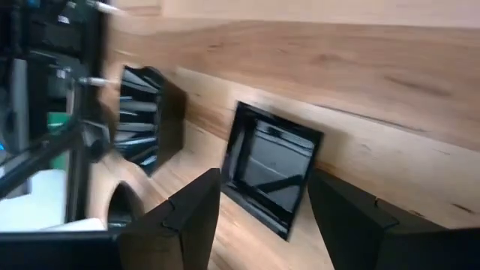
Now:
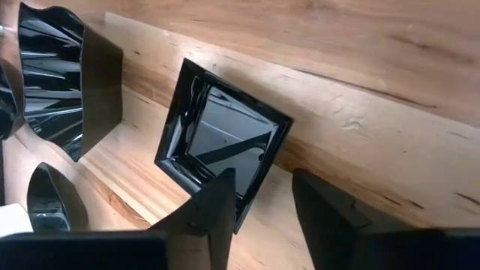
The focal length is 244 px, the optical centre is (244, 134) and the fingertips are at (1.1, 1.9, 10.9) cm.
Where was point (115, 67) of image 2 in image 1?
[181, 106]
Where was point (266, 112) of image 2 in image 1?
[303, 132]
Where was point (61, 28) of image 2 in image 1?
[148, 80]
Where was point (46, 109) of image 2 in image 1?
[131, 138]
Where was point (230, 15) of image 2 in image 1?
[267, 66]
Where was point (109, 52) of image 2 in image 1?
[179, 95]
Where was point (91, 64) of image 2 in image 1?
[167, 106]
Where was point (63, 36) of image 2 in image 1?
[148, 85]
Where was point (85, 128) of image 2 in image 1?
[159, 152]
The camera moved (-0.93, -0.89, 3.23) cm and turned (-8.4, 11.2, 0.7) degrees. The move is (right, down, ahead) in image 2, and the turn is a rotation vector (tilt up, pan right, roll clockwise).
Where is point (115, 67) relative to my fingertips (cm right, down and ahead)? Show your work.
Same point in image 1: (181, 106)
Lens distortion: small
Corrected for the turn = (181, 106) rotated by (8.4, -11.2, -0.7) degrees = (123, 66)
Disparity in x = 123 − 115 = 8 px, too small to triangulate
Depth by eye ≈ 16.2 cm
Right of the camera ≈ -8.7 cm
Down from the camera ≈ -4.6 cm
Offset = (right, down, depth) − fingertips = (-8.7, -4.6, 16.2) − (1.1, 1.9, 10.9) = (-9.8, -6.5, 5.3) cm
Between the fingers? no
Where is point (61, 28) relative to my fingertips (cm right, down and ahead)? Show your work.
Same point in image 1: (148, 80)
Lens distortion: small
Corrected for the turn = (148, 80) rotated by (8.4, -11.2, -0.7) degrees = (80, 34)
Disparity in x = 80 − 61 = 19 px
Pixels from centre = 80 − 244 = -164 px
Depth = (focal length × move right − pixels from centre × move ahead) / disparity = (244 × (-0.93) − (-164) × 3.23) / 19 = (-226.92 − (-529.72)) / 19 = 302.8 / 19 = 15.9 cm
Right of the camera ≈ -12.1 cm
Down from the camera ≈ -7.1 cm
Offset = (right, down, depth) − fingertips = (-12.1, -7.1, 15.9) − (1.1, 1.9, 10.9) = (-13.2, -9.0, 5.0) cm
Between the fingers? no
